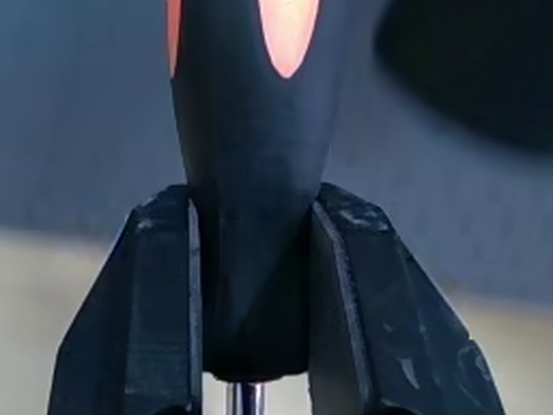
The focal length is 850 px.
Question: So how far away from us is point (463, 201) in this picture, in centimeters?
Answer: About 39.4 centimeters.

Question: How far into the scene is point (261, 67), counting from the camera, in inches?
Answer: About 4.3 inches.

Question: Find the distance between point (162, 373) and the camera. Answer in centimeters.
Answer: About 8.4 centimeters.

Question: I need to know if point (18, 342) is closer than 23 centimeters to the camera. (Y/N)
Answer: N.

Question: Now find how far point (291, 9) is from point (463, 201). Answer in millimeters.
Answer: About 299 millimeters.

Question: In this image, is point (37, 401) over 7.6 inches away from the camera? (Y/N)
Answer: Y.

